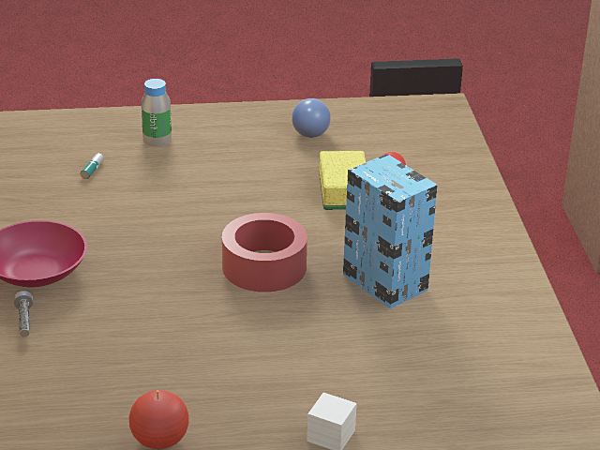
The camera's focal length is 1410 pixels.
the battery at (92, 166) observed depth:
1.98 m
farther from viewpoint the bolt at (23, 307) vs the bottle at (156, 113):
the bottle
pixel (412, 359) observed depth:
1.66 m
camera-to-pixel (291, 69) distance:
4.18 m
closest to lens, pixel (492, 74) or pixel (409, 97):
pixel (409, 97)
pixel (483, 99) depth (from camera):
4.05 m
